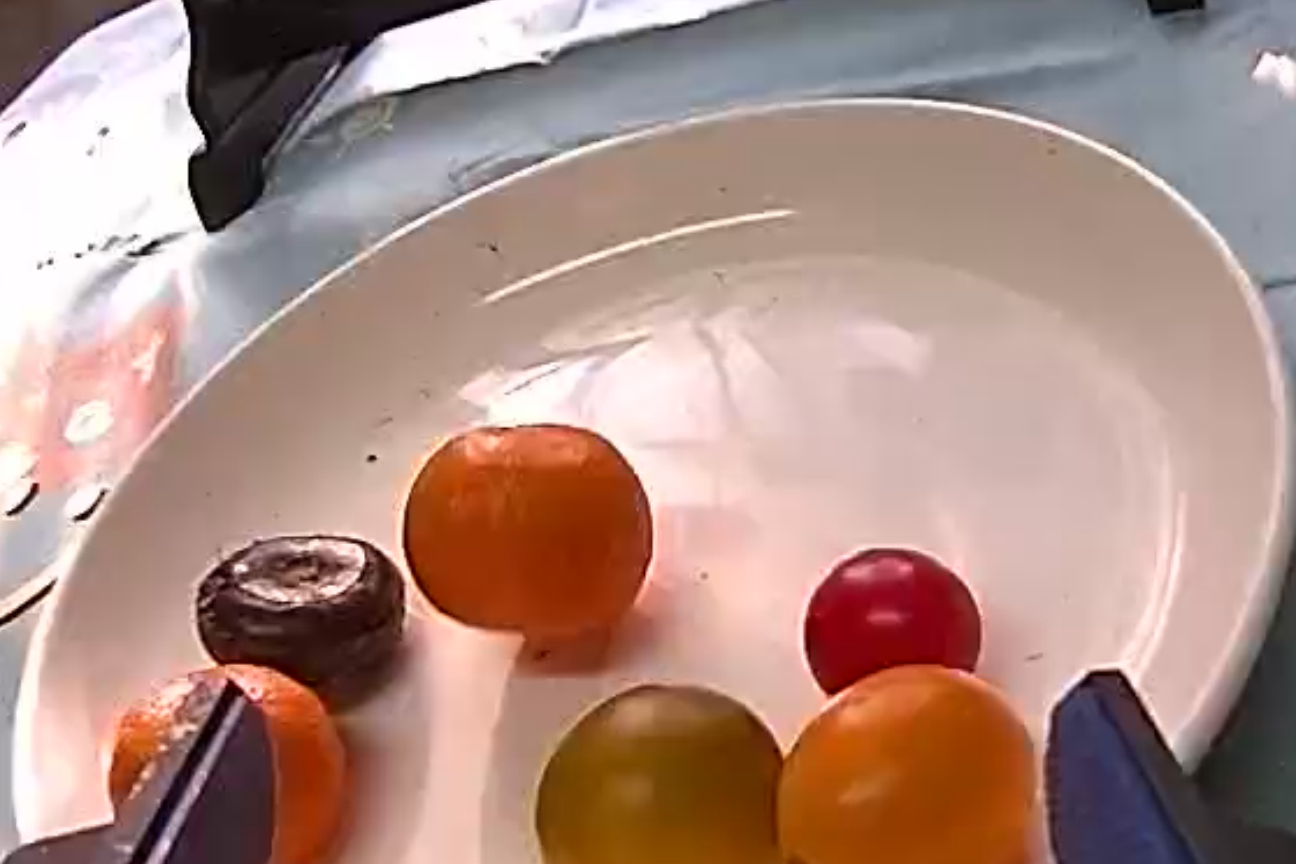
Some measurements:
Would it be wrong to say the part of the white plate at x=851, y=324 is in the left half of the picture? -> yes
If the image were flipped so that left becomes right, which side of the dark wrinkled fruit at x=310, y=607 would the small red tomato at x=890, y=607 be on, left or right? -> left
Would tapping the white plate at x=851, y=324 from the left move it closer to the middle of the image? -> no
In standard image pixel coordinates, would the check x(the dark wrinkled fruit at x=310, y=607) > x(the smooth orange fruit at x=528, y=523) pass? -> no
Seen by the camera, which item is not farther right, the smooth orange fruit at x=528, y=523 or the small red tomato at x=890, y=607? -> the smooth orange fruit
